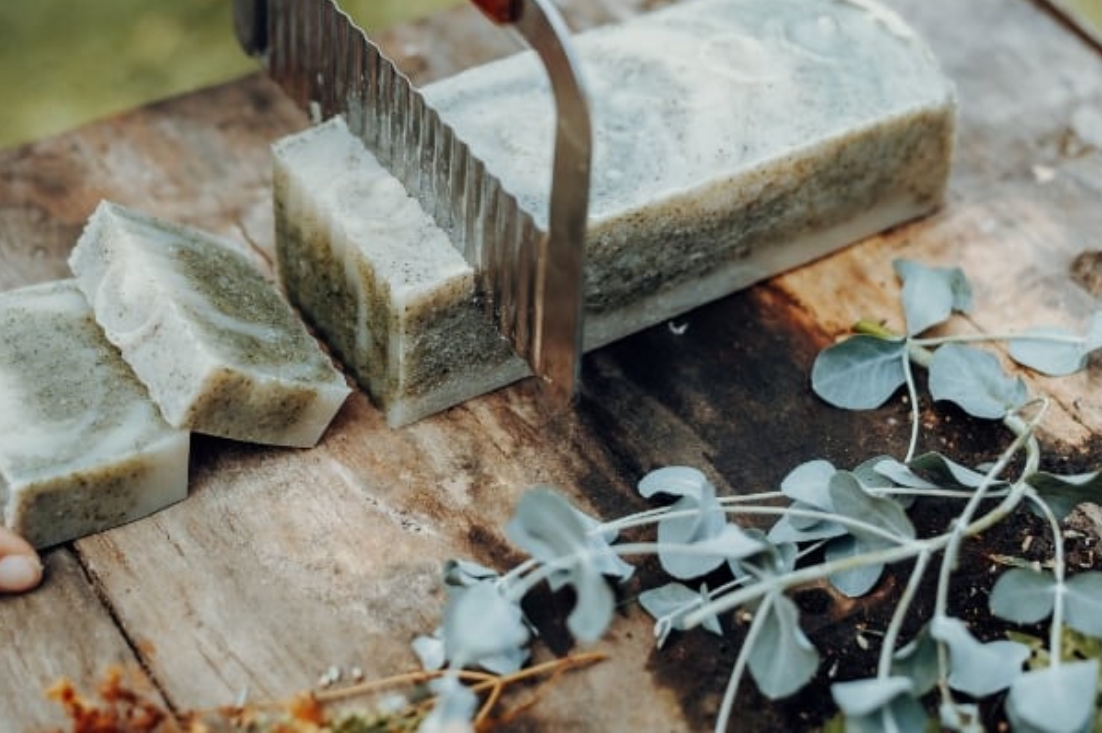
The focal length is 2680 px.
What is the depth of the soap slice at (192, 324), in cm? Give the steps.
Edges: (110, 202), (291, 448)
Actual size ≈ 8.8 cm
Size in pixels = √((291 − 110)² + (448 − 202)²) = 305 px
Depth = focal length × actual size / size in pixels = 2680 × 8.8 / 305 = 77.3 cm
